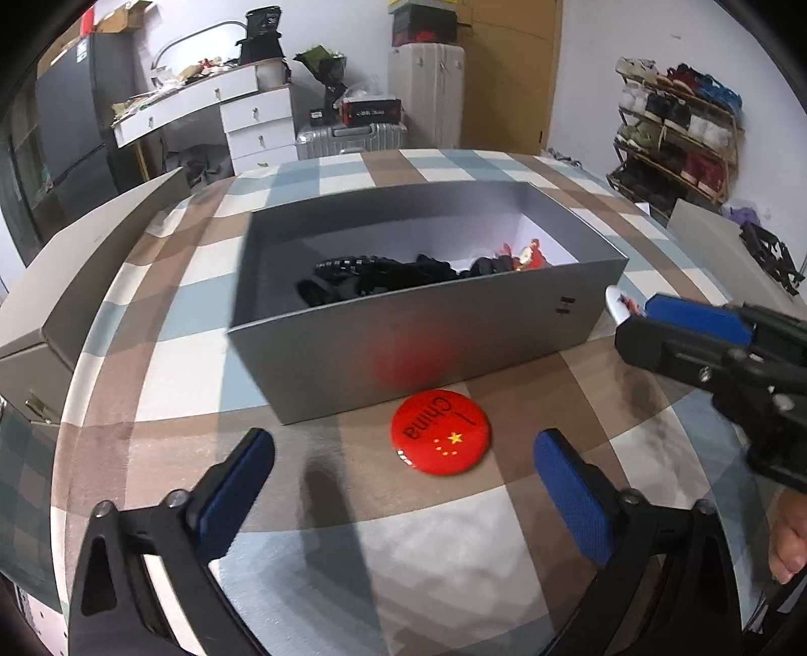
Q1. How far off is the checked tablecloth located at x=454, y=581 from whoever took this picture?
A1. About 9.3 cm

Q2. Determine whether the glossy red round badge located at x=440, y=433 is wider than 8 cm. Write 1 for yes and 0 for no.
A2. 0

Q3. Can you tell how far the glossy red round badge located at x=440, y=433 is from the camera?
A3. About 12.8 cm

